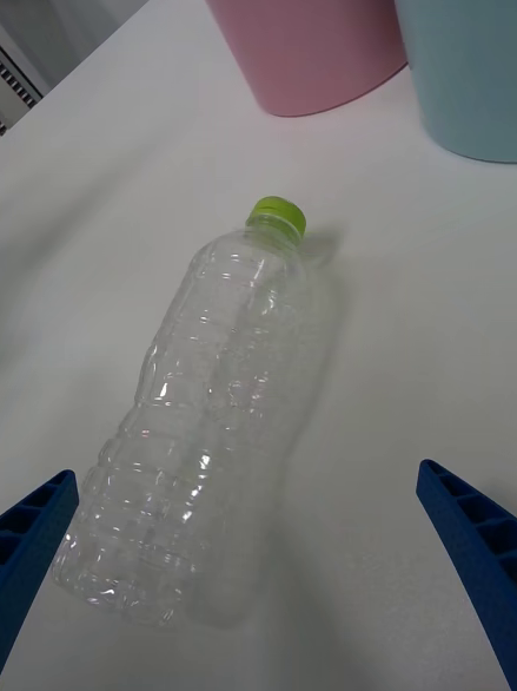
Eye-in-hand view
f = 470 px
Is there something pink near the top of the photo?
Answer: Yes, there is something pink near the top.
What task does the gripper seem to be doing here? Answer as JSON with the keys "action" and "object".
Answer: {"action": "reaching to pick up", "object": "clear plastic bottle"}
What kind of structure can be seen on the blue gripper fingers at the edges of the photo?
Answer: The blue fingers have a row of ribs with dark gaps between them.
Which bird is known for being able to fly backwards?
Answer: The hummingbird
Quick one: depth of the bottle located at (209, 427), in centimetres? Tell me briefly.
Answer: Approximately 19.6 cm.
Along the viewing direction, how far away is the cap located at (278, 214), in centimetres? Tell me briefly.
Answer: Close to 24.2 cm.
